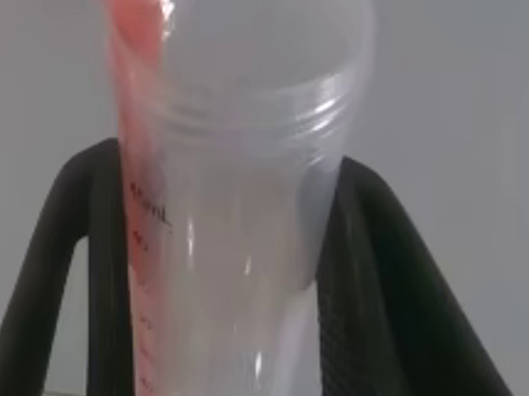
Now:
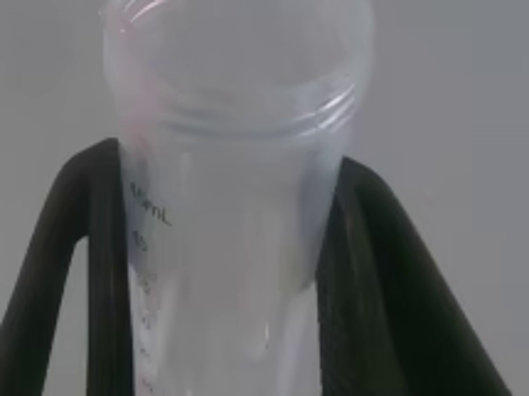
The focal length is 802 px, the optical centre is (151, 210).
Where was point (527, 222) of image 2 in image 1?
[486, 269]
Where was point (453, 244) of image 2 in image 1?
hidden
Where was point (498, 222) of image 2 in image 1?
[461, 262]
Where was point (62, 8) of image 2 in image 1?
out of view
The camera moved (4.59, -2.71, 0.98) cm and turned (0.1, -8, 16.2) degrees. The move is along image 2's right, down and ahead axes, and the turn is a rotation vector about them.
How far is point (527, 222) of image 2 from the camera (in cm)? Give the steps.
Match in image 1: (486, 269)
Lens distortion: small
Corrected for the turn = (486, 269) rotated by (-0.1, 8, -16.2) degrees = (629, 155)
Disparity in x = 629 - 527 = 102 px
Pixels from centre = 629 - 151 = 478 px
Depth = (focal length * move right - pixels from centre * move ahead) / disparity = (802 * 4.59 - 478 * 0.98) / 102 = (3681.18 - 468.44) / 102 = 3212.74 / 102 = 31.5 cm
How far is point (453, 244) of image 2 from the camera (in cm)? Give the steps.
Match in image 1: hidden, so can't triangulate
Estimated depth ~ 32.4 cm
